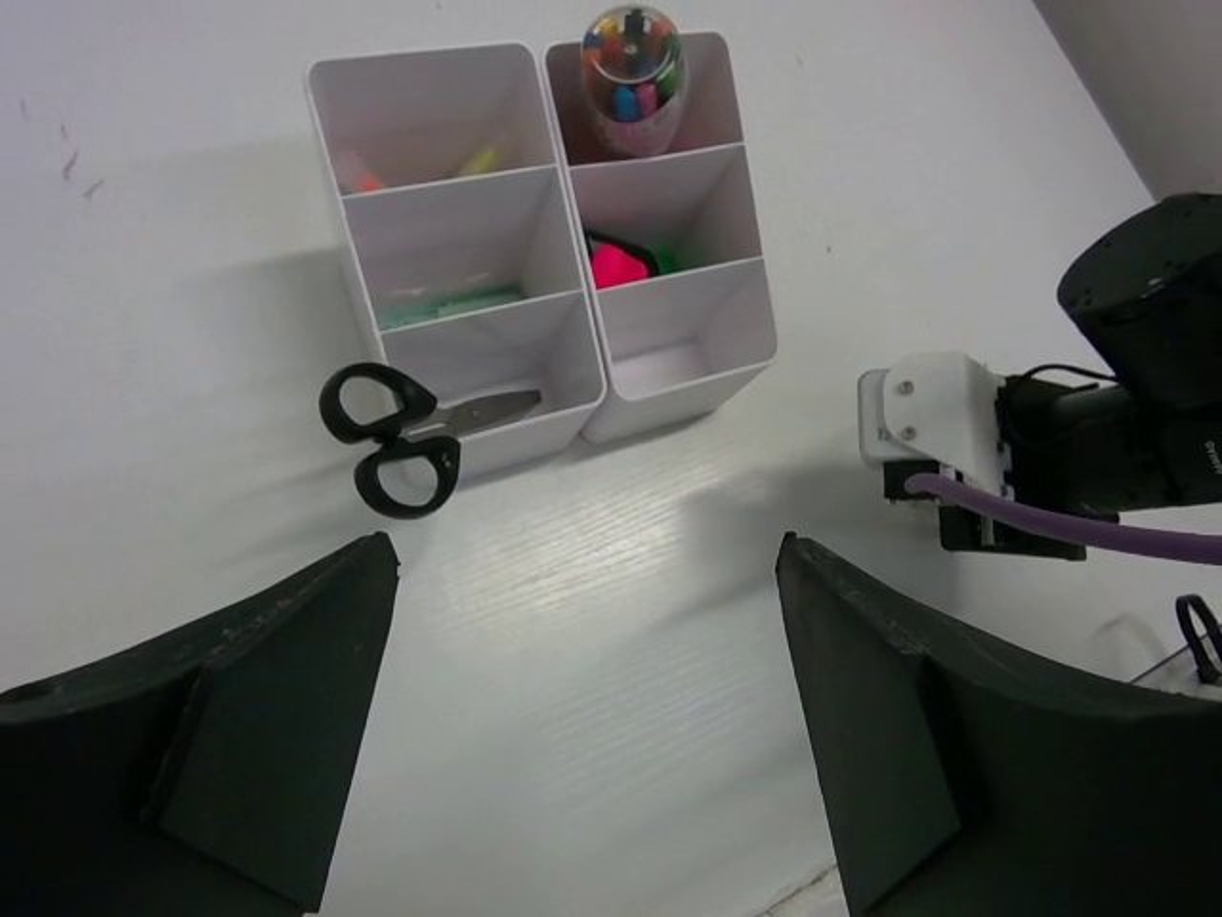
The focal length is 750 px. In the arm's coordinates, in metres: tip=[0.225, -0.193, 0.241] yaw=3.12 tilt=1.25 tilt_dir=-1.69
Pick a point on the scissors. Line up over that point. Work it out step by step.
Scissors: at (422, 430)
Going straight down, the gripper lands at: (467, 668)
Error right in the image ≈ -0.032 m
Error up in the image ≈ 0.087 m
Image right, in the arm's axes = (cos(yaw), sin(yaw)) = (cos(3.12), sin(3.12)) = (-1.000, 0.022)
Image up, in the arm's axes = (-sin(yaw), cos(yaw)) = (-0.022, -1.000)
Move = error right × image right + error up × image up = -0.032 × (-1.000, 0.022) + 0.087 × (-0.022, -1.000) = (0.030, -0.088) m
Goal = tip + move = (0.225, -0.193) + (0.030, -0.088) = (0.255, -0.281) m
Length of the move = √(0.030² + (-0.088)²) = 0.093 m
Lined up before the move (within 0.02 m)? 0.093 ≥ 0.02, so no
